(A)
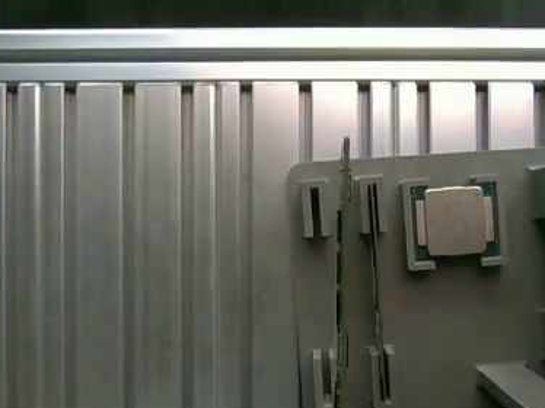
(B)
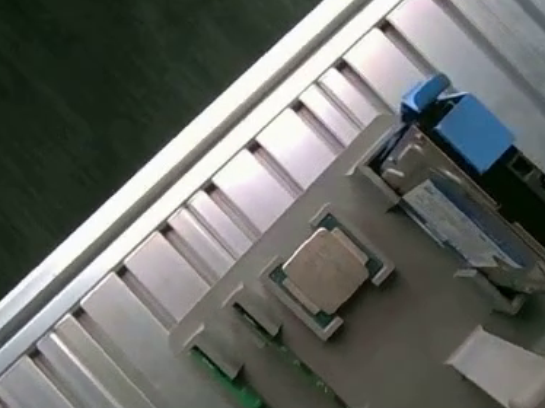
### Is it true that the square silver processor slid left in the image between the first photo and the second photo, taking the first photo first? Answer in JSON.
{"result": "yes"}

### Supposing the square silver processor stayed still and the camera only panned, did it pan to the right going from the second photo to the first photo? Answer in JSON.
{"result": "no"}

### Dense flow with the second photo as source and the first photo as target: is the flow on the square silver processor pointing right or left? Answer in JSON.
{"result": "right"}

